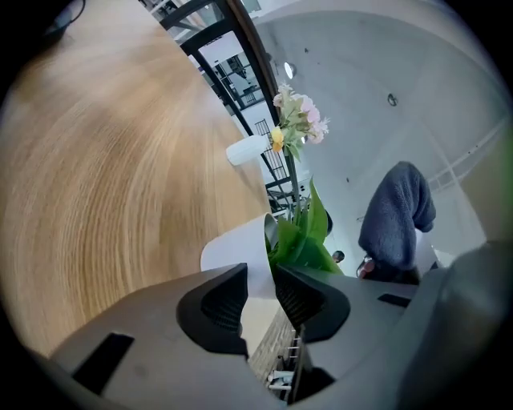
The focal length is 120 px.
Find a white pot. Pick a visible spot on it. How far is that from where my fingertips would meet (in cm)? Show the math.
Where the fingertips would meet: pixel (266, 259), depth: about 11.0 cm
White pot: pixel (248, 148), depth: about 31.4 cm
Ahead = object depth - fingertip depth = 31.4 - 11.0 = 20.4 cm
Right of the fingertips: about -3.4 cm
Down from the fingertips: about -20.5 cm
Distance = sqrt(ahead^2 + right^2 + down^2) = sqrt(20.4^2 + (-3.4)^2 + (-20.5)^2) = 29.1 cm
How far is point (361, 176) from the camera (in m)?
3.411
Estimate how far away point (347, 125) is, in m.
3.029
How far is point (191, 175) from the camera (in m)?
0.178
